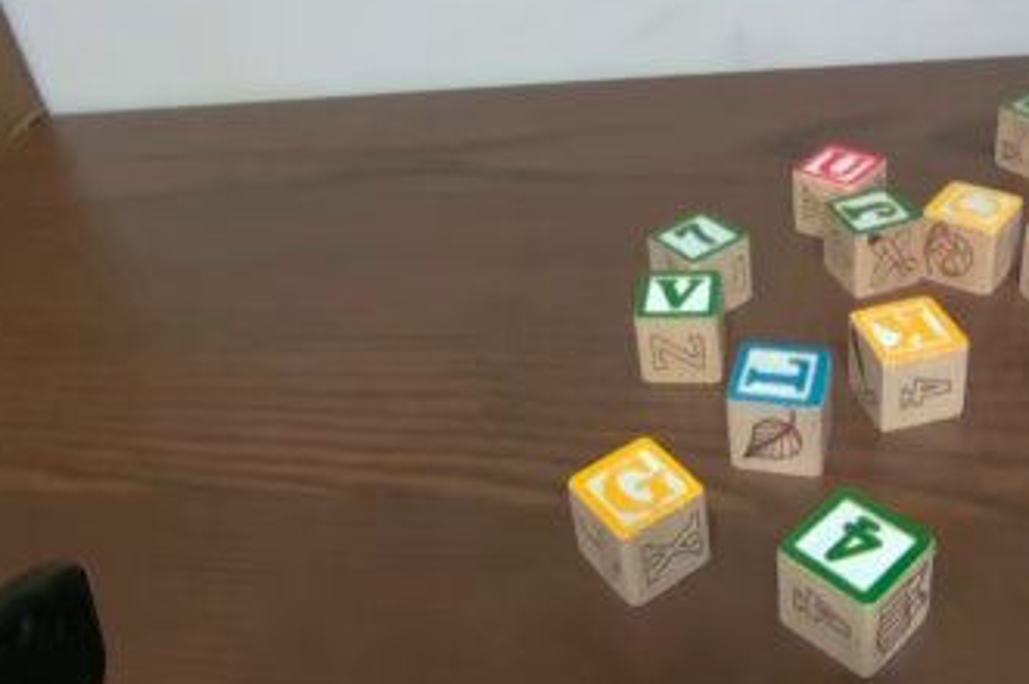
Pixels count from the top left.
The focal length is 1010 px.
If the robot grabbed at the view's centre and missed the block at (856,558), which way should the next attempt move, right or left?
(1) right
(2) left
1
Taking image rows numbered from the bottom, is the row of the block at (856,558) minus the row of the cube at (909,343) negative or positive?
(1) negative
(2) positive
1
